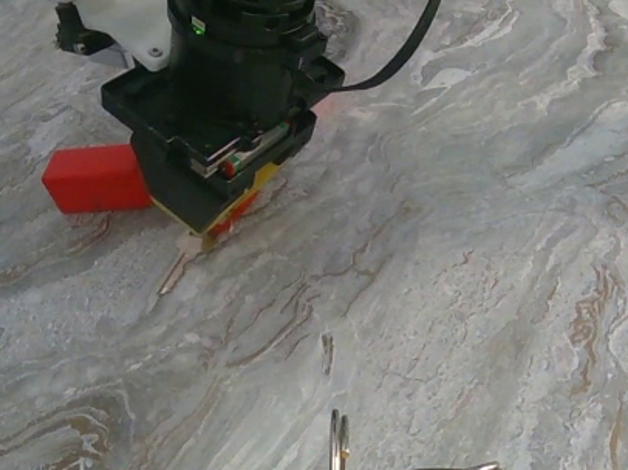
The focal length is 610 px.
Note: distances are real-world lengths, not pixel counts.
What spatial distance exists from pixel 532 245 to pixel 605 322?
0.186 ft

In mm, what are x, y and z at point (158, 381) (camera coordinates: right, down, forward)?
(-76, 72, 293)

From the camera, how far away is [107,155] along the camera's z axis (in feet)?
1.239

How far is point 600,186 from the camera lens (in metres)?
0.341

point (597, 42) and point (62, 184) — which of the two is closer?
point (62, 184)

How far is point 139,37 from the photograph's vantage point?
283 millimetres

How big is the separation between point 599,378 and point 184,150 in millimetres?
205

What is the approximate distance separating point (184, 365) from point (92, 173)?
142 millimetres

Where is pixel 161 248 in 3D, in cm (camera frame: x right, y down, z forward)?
(-8.9, 0.8, 35.8)

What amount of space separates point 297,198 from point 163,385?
13.9cm

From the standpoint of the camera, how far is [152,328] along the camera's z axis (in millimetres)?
317

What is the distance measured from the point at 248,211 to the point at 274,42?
14.2 centimetres

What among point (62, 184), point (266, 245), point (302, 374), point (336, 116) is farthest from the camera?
point (336, 116)

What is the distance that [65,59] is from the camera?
21.23 inches

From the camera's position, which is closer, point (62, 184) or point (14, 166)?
point (62, 184)

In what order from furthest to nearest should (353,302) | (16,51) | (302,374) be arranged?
(16,51)
(353,302)
(302,374)

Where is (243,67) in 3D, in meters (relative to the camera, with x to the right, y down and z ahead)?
(-0.028, -0.066, 0.248)

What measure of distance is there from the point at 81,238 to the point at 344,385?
0.645ft

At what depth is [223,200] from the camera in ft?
0.938

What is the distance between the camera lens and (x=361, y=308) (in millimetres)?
306

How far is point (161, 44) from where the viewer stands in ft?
0.924

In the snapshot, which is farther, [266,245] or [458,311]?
[266,245]

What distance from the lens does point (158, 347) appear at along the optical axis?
0.308 meters
